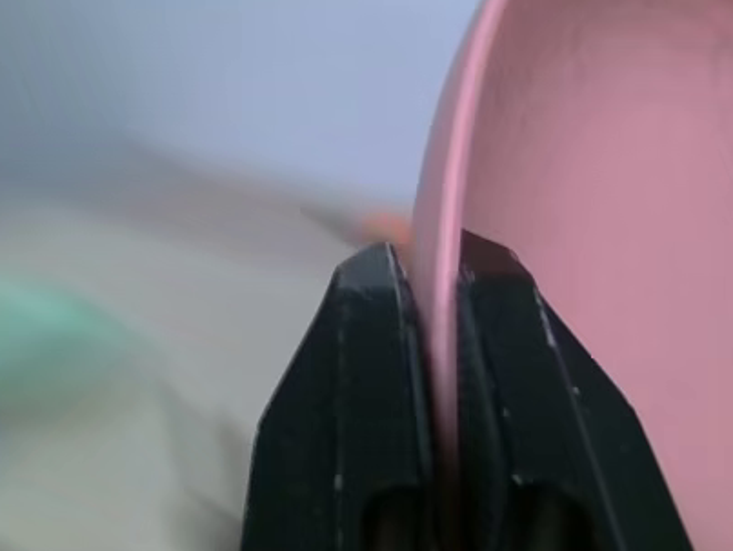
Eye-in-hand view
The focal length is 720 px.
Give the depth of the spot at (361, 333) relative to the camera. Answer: 0.071 m
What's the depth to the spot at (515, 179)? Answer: 0.121 m
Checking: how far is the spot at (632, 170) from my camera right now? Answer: 0.146 m
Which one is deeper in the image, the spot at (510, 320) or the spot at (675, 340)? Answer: the spot at (675, 340)
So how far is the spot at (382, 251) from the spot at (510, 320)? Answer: 0.018 m
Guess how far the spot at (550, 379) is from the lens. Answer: 0.067 m
